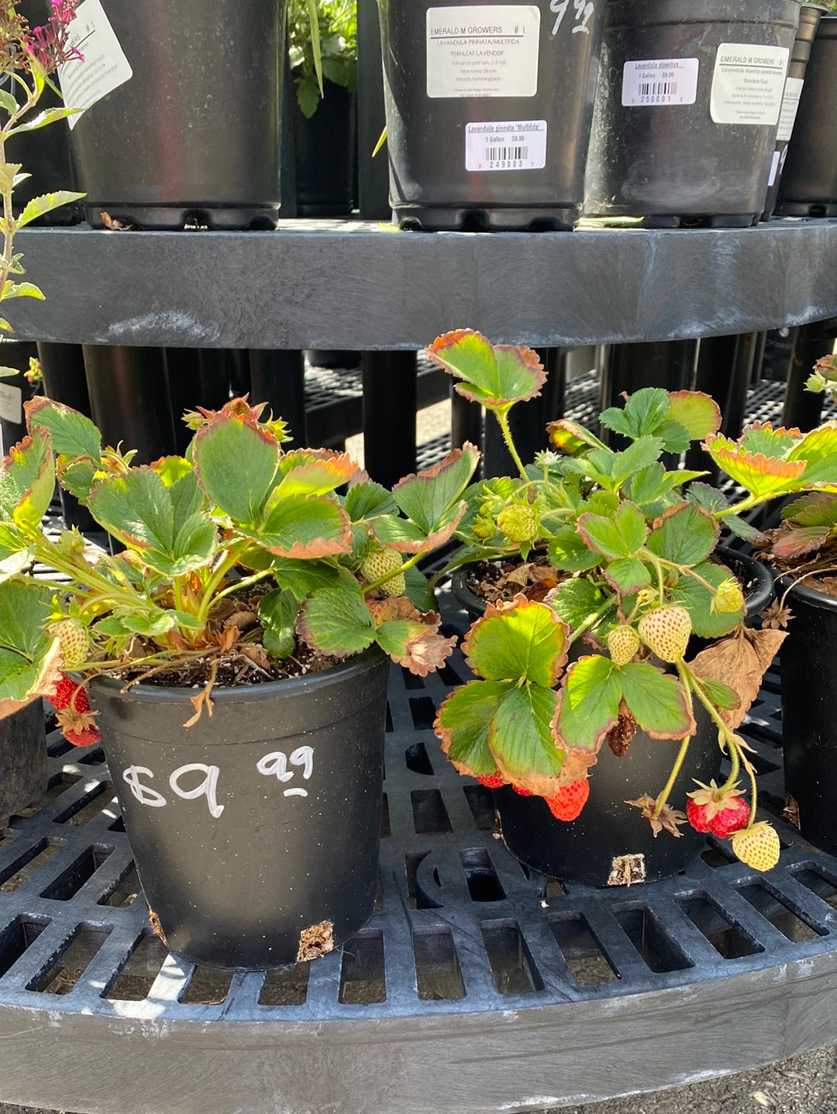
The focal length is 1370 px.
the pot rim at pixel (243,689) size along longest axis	6.2 in
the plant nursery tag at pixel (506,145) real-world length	2.0 in
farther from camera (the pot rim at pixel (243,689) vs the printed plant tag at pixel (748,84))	the printed plant tag
